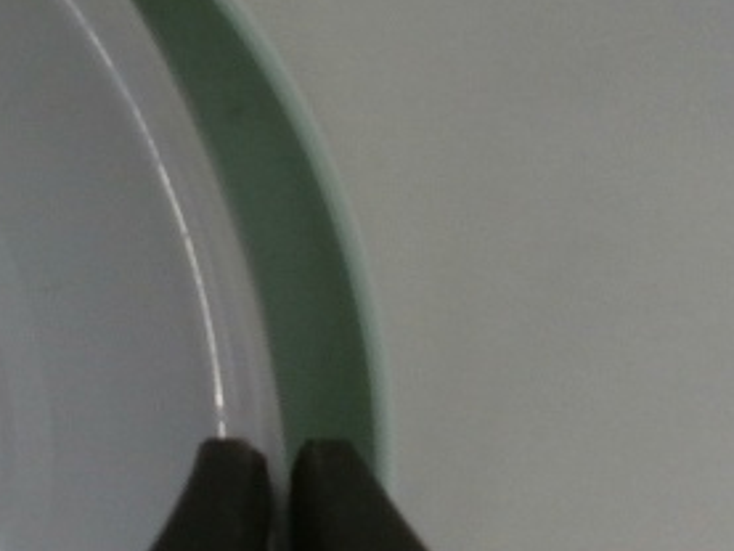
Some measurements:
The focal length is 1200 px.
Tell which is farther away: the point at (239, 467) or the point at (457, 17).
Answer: point at (457, 17)
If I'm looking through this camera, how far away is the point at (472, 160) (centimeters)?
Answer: 16.5
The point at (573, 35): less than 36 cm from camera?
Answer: yes
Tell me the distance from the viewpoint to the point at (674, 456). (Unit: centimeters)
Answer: 16.8
